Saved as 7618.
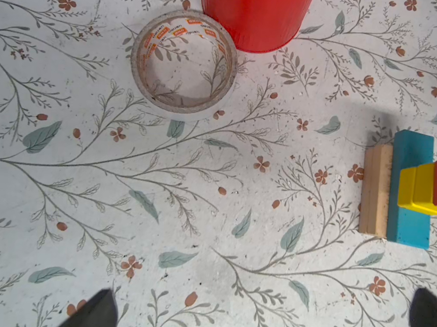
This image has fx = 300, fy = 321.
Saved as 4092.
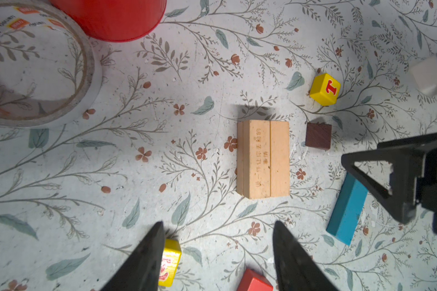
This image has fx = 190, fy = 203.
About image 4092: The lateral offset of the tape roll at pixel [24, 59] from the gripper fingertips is 16 cm to the left.
